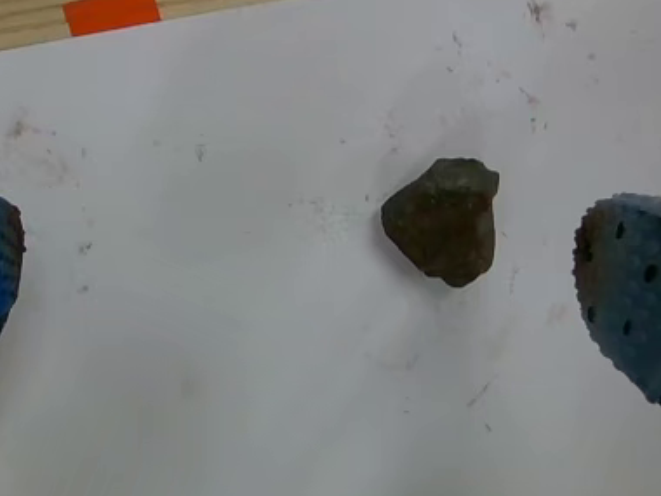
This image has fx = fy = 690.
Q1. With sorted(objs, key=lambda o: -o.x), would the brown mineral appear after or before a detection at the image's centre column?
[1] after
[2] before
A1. 2

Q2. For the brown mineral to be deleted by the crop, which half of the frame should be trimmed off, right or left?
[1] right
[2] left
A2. 1

